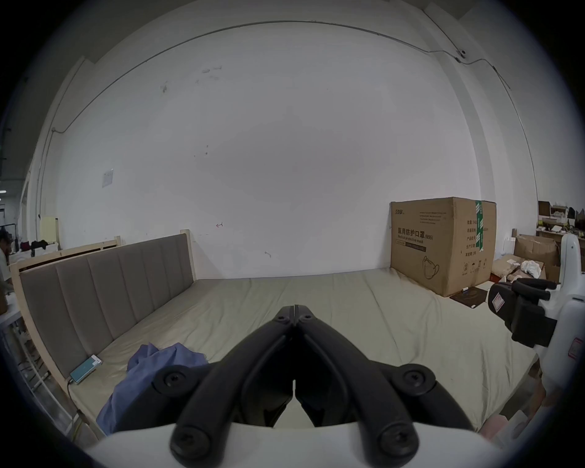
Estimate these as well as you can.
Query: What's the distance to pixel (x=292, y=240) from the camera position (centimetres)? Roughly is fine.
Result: 119 cm.
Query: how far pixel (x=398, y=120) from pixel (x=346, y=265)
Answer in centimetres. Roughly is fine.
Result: 128 cm.
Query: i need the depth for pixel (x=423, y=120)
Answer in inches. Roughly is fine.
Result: 42 in.
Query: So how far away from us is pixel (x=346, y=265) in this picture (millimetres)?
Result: 1215 mm.
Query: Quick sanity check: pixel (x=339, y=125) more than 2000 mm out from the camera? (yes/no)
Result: No.
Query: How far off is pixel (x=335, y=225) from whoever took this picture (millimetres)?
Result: 1188 mm.
